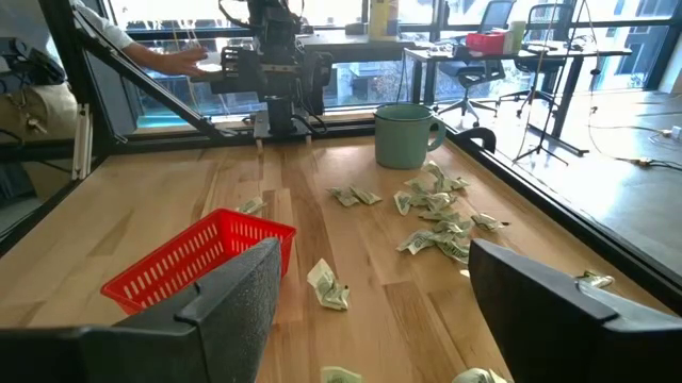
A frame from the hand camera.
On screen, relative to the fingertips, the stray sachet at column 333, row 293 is lower.
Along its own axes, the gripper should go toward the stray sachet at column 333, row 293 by 1.0 inches left and 7.0 inches down.
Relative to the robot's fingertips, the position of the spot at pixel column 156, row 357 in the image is lower.
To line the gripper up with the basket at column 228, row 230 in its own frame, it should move 6.0 inches left and 5.2 inches down.
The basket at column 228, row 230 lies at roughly 16.4 inches from the camera.
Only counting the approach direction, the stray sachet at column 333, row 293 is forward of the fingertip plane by 8.6 inches.
